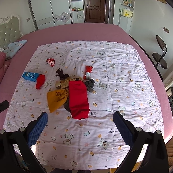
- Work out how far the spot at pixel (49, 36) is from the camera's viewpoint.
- 35.5 inches
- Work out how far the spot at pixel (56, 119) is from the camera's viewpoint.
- 14.3 inches
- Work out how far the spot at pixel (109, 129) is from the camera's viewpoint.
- 13.1 inches
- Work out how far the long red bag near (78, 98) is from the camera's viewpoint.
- 15.0 inches
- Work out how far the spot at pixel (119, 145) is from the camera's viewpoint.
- 11.1 inches
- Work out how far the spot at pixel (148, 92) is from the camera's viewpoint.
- 16.7 inches
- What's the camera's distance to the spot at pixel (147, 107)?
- 14.7 inches
